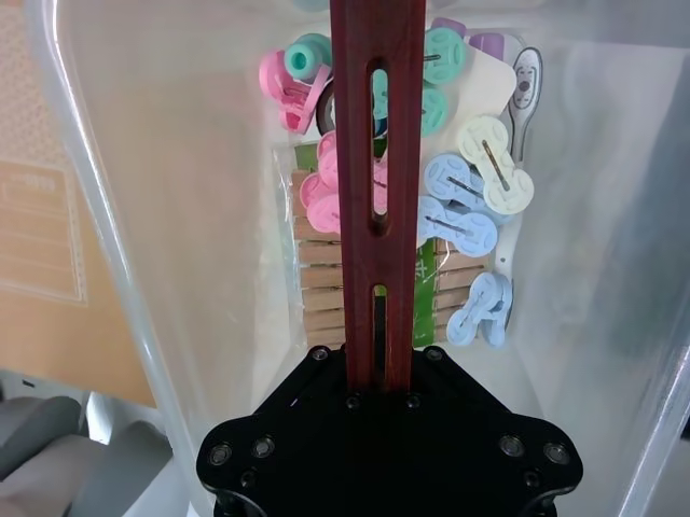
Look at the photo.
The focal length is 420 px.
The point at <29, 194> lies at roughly 48.6 centimetres from the camera.
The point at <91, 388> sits 56.9 centimetres from the camera.
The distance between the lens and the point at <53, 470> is 57.2 centimetres.
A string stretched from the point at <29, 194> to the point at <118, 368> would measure 23.8 centimetres.
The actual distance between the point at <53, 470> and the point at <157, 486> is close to 14.7 centimetres.
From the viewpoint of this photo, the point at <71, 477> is 56.4 centimetres away.
